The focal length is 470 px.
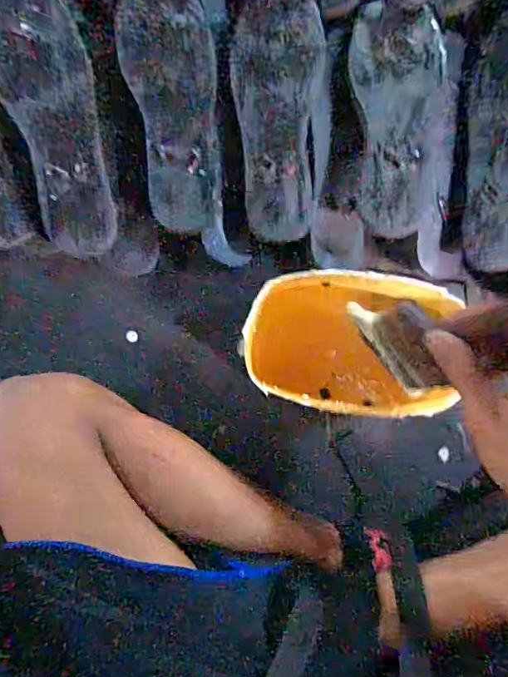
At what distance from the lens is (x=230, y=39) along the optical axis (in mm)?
494

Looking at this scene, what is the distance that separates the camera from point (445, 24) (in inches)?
19.57

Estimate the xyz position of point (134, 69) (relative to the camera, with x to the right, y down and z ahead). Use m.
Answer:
(-0.116, -0.258, 0.488)

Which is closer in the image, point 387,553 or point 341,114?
point 387,553

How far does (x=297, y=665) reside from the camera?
1.238ft

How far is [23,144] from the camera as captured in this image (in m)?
0.472

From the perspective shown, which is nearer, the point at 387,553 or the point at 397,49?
the point at 387,553

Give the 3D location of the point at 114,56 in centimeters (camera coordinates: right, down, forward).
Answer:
(-13.5, -27.0, 48.8)

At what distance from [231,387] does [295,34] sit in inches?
13.98

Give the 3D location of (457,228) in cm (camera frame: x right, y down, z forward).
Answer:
(20.6, -11.0, 49.2)

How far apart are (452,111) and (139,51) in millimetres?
313

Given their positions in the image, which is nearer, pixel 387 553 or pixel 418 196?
pixel 387 553

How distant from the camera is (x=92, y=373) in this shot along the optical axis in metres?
0.469

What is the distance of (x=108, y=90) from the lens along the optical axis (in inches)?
19.03

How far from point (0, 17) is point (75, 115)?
0.118 m

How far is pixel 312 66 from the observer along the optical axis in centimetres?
49.3

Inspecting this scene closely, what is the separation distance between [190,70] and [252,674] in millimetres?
557

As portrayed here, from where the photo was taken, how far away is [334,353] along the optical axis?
459 millimetres

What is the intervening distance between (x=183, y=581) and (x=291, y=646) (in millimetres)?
109

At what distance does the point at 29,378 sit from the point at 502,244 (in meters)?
0.471

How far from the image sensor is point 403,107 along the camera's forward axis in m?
0.483
